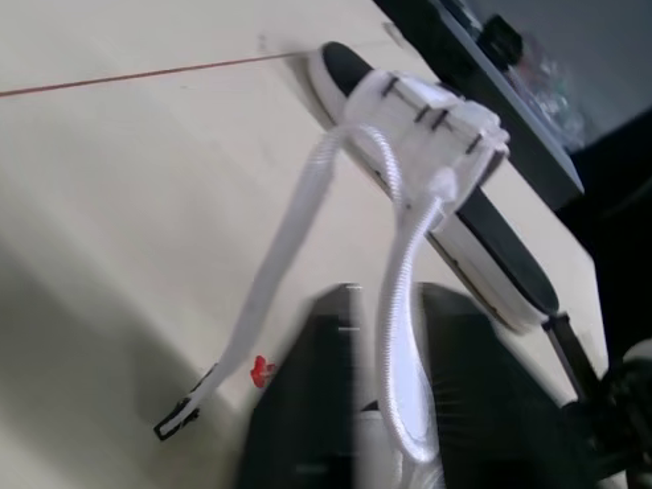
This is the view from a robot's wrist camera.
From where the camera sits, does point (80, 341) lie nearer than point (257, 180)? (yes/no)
Yes

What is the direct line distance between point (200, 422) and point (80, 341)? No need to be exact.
4 centimetres

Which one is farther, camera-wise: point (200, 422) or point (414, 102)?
Point (414, 102)

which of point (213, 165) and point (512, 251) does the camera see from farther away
Point (512, 251)

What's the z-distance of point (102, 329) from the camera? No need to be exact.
16 centimetres

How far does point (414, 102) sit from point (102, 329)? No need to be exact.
25 centimetres

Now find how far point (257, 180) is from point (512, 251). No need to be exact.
22 centimetres

